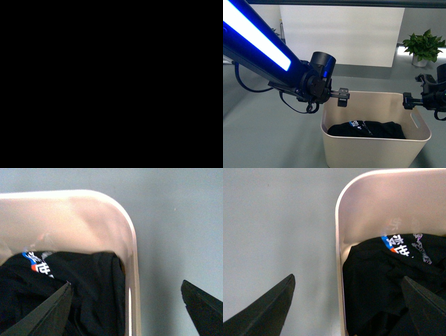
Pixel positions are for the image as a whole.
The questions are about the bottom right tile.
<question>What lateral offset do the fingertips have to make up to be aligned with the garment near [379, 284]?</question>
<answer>0.088 m right</answer>
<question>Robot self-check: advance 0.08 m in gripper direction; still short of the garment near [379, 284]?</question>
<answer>yes</answer>
